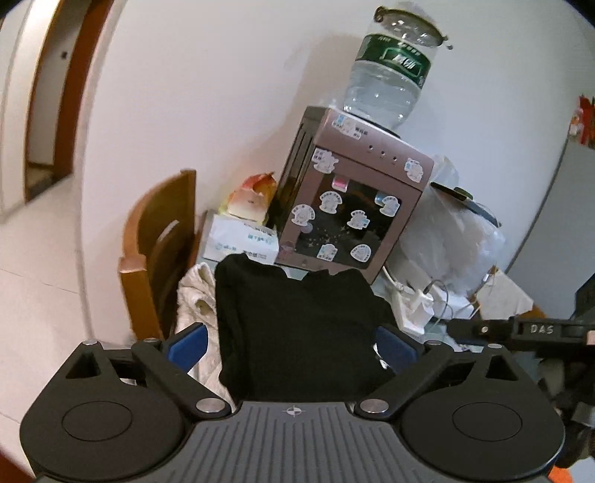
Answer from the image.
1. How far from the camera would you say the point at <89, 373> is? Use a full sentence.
The distance from the camera to the point at <89, 373> is 7.4 cm.
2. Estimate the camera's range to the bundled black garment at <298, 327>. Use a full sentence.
The picture puts the bundled black garment at <298, 327> at a depth of 27.2 cm.
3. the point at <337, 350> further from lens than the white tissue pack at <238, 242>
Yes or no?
no
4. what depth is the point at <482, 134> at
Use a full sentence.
Relative to the camera, the point at <482, 134> sits at a depth of 76.2 cm.
